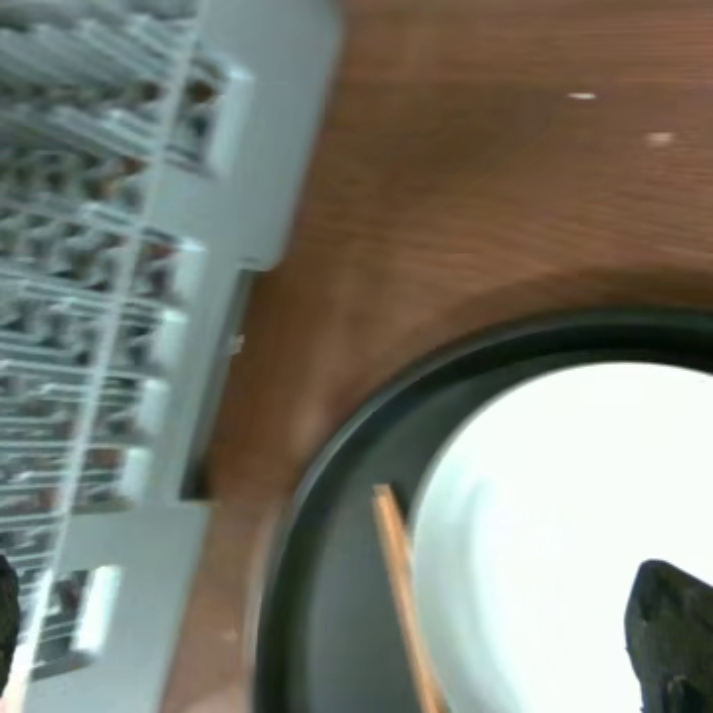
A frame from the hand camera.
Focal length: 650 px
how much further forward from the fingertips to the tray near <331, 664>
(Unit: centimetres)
17.2 centimetres

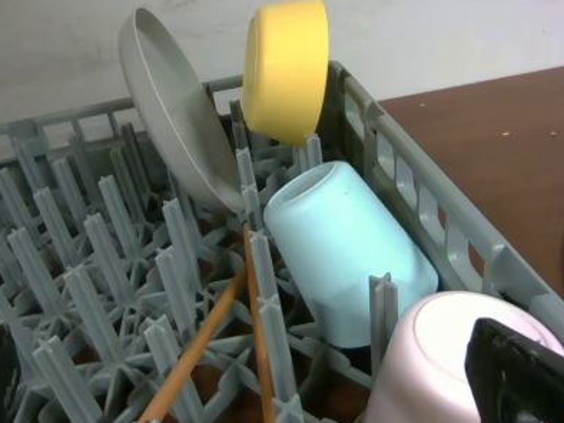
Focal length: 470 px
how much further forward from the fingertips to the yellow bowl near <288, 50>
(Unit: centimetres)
26.6 centimetres

